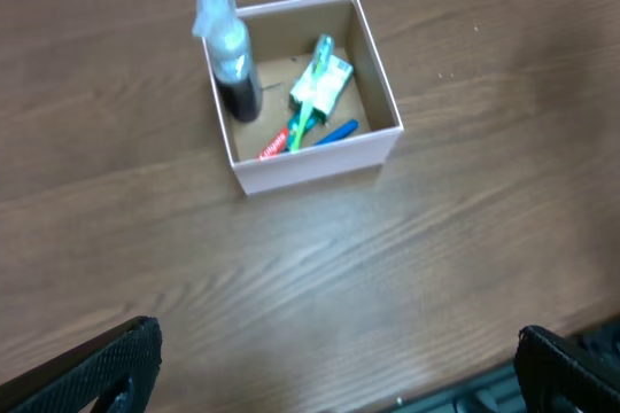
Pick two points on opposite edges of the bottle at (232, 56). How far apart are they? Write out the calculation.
Real size: about 4.5 cm
Edges: (211, 66), (250, 49)
Size in the image = sqrt((250 - 211)^2 + (66 - 49)^2) = 43 px
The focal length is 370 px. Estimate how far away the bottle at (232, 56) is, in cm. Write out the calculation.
Distance from the camera = focal length * real size / size in the image = 370 * 4.5 / 43 = 38.7 cm
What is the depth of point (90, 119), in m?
0.477
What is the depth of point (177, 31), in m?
0.519
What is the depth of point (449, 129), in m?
0.519
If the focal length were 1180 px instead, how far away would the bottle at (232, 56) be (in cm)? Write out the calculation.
Distance from the camera = focal length * real size / size in the image = 1180 * 4.5 / 43 = 123.5 cm
